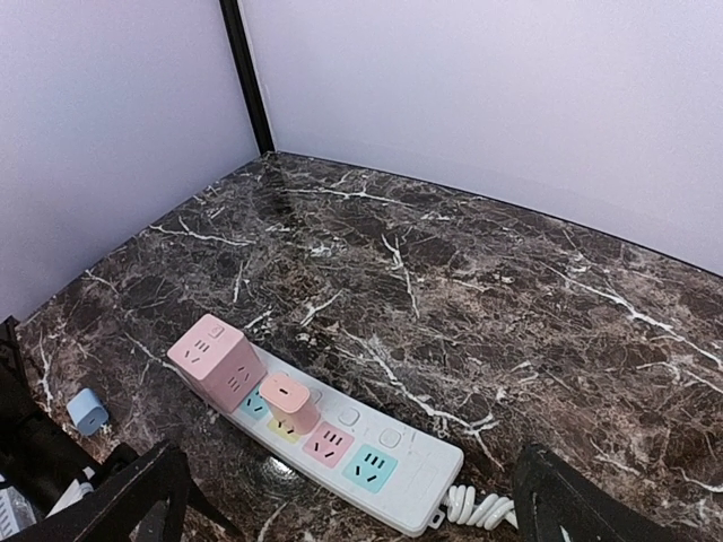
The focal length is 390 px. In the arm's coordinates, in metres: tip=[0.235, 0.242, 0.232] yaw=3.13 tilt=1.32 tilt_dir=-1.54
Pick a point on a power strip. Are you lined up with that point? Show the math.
Power strip: pixel (395, 471)
Going straight down, the gripper lands: below the picture
Offset right in the picture ≈ 0.007 m
Offset up in the picture ≈ 0.072 m
Picture right, in the arm's axes = (cos(yaw), sin(yaw)) = (cos(3.13), sin(3.13)) = (-1.000, 0.012)
Picture up, in the arm's axes = (-sin(yaw), cos(yaw)) = (-0.012, -1.000)
Move = offset right × picture right + offset up × picture up = 0.007 × (-1.000, 0.012) + 0.072 × (-0.012, -1.000) = (-0.008, -0.072) m
Goal = tip + move = (0.235, 0.242) + (-0.008, -0.072) = (0.227, 0.170) m
Length of the move = √((-0.008)² + (-0.072)²) = 0.072 m
Lined up (within 0.02 m)? 0.072 ≥ 0.02, so no
